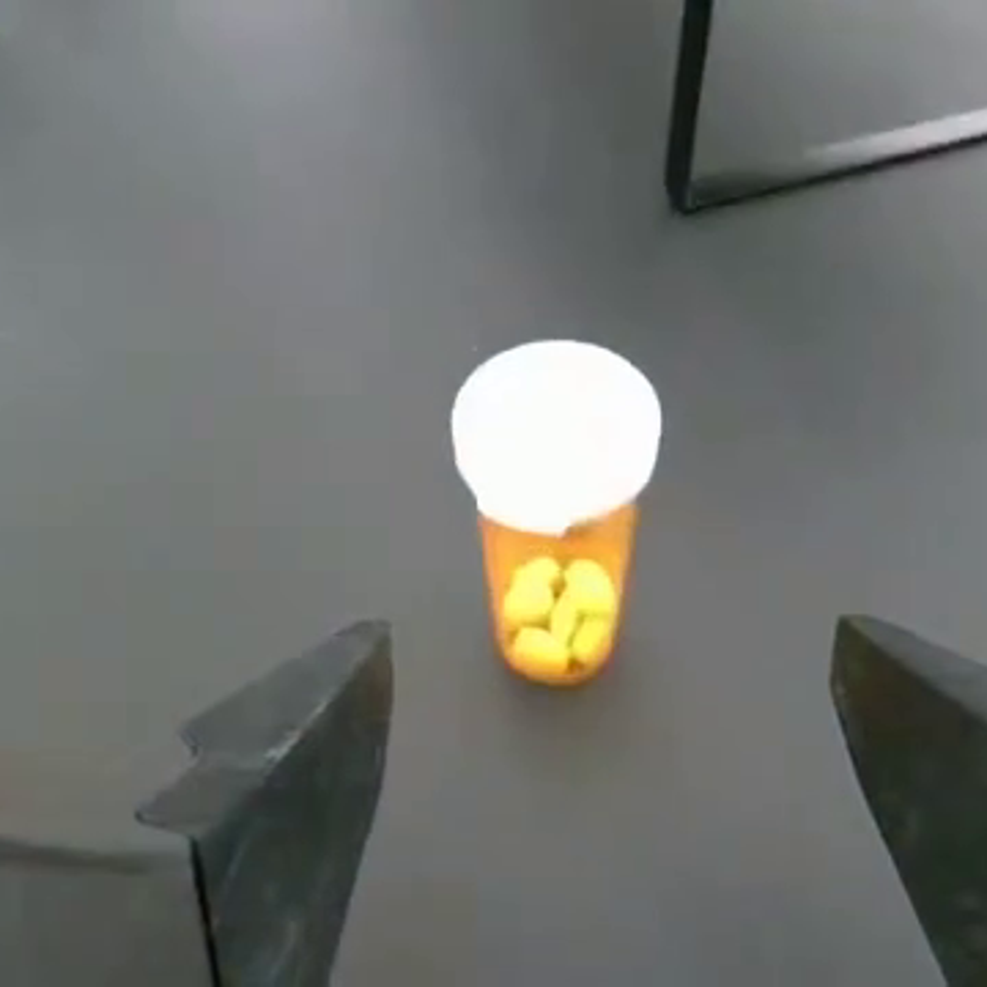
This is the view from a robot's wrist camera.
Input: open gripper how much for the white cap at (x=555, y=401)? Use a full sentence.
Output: To grasp the white cap at (x=555, y=401), the gripper must open about 2.7 centimetres.
